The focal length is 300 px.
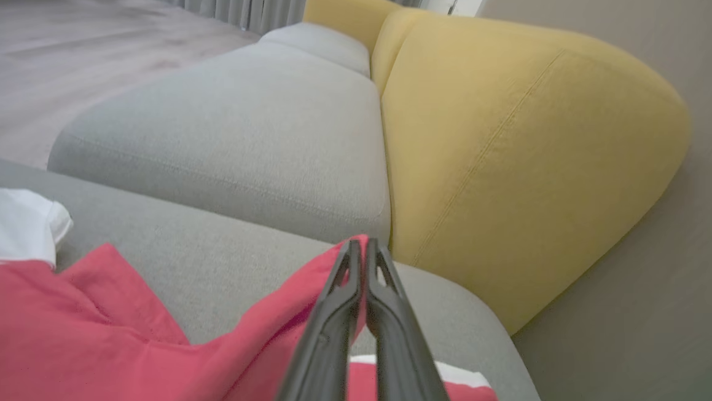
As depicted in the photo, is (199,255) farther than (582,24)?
No

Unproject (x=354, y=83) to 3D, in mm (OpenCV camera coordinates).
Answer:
(-7, -425, 1137)

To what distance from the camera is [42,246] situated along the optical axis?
208 millimetres

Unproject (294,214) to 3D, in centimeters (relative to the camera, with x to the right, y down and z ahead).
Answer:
(-9.6, 2.3, 47.1)

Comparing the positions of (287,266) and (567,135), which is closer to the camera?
(287,266)

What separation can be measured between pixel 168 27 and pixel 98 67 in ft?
3.859

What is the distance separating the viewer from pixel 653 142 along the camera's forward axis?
0.364 metres

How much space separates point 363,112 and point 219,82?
0.396 m

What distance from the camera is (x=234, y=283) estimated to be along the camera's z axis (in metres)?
0.263

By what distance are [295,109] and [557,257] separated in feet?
1.906

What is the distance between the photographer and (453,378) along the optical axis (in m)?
0.227

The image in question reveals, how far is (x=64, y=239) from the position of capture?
0.239 meters

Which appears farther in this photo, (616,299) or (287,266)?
(616,299)

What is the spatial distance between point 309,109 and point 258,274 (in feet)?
1.691

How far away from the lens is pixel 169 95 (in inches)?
22.33

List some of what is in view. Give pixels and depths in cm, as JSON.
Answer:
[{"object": "mustard-yellow padded backrest", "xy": [519, 132], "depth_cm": 37.3}]

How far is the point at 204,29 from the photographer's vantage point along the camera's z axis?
261.3cm

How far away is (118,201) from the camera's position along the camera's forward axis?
0.315 metres
